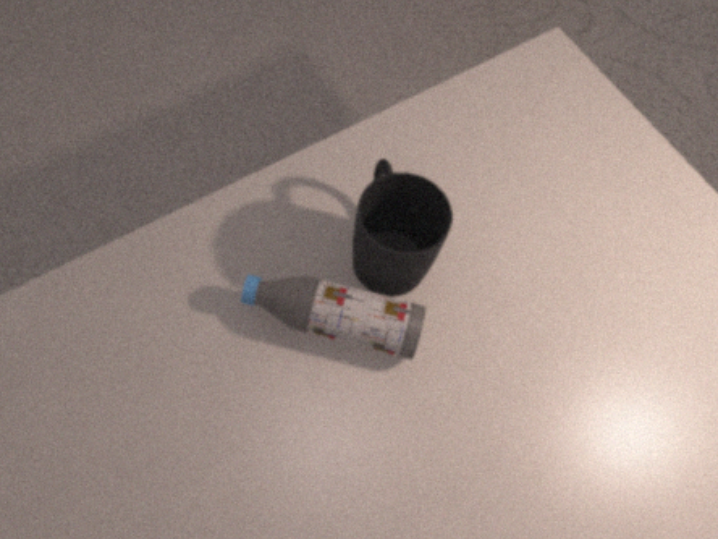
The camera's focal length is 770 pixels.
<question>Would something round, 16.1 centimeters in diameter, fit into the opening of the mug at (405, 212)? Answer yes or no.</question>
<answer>No.</answer>
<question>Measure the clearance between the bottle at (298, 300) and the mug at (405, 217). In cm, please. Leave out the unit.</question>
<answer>1.3</answer>
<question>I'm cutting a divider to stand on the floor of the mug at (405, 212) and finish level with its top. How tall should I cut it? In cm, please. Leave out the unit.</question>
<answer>10.4</answer>
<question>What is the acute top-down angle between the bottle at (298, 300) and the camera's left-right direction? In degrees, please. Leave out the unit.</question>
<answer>13</answer>
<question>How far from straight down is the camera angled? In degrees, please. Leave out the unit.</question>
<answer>28</answer>
